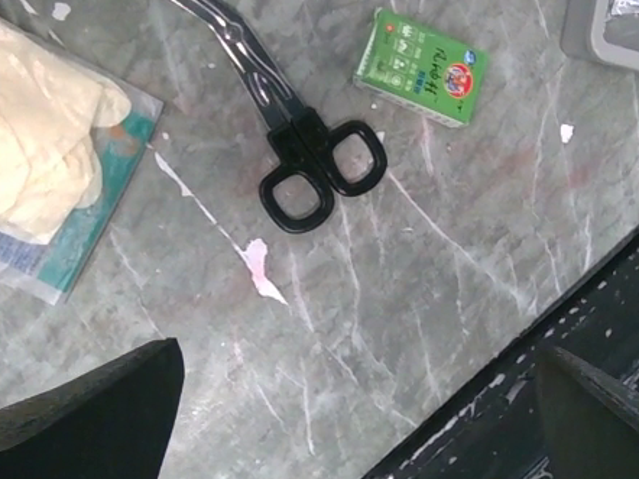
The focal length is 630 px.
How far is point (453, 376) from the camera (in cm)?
33.9
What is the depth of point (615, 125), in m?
0.34
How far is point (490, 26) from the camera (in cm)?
30.8
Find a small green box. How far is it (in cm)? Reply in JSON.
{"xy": [422, 70], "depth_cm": 28.0}
